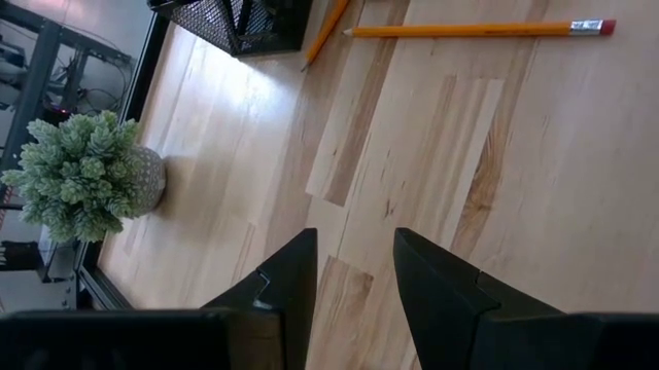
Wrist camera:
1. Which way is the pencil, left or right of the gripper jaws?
Should be right.
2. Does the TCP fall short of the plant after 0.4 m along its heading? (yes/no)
No
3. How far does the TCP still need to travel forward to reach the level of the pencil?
The pencil: 0.144 m.
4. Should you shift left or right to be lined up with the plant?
Left for the plant.
